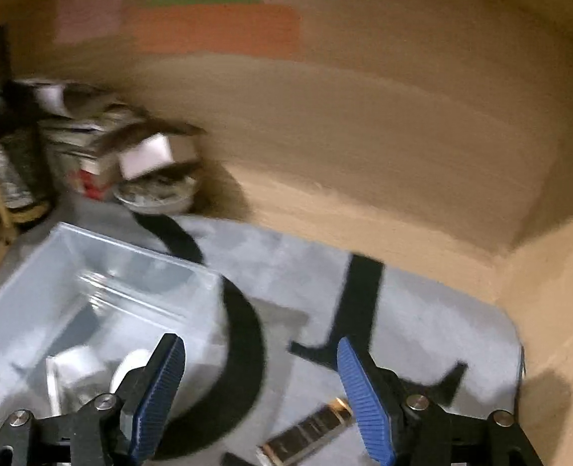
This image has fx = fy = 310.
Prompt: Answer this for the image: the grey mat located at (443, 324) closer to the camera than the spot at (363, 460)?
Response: nope

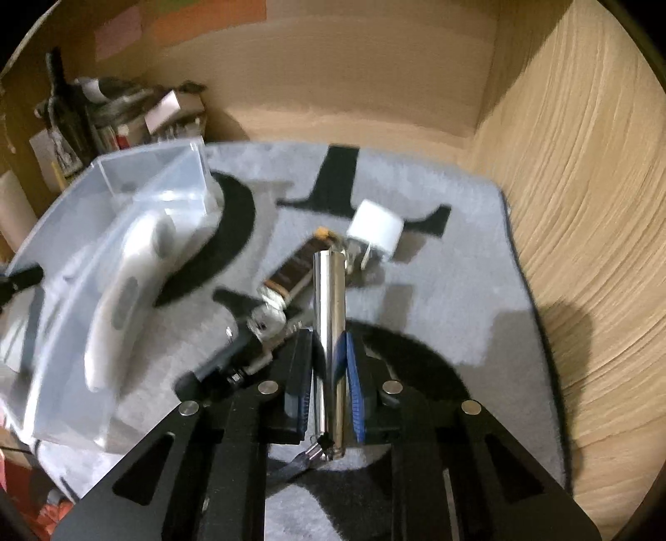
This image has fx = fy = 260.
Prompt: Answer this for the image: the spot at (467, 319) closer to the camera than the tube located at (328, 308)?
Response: nope

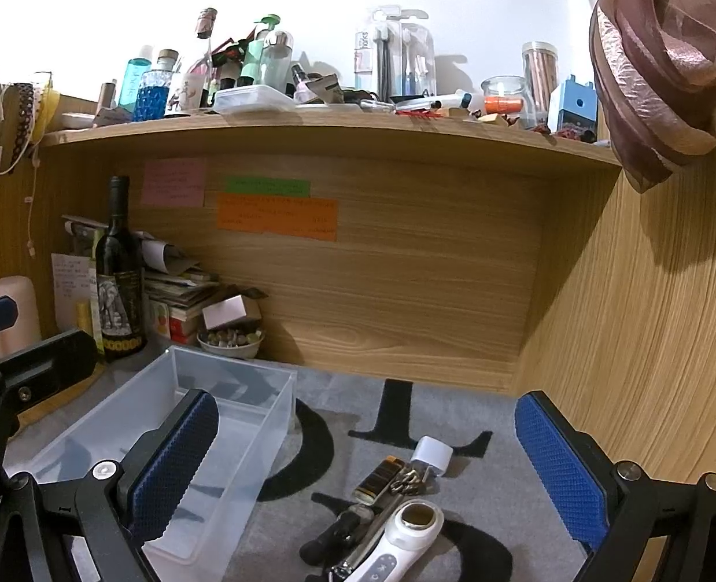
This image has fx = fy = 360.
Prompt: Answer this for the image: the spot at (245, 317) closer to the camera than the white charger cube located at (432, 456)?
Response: nope

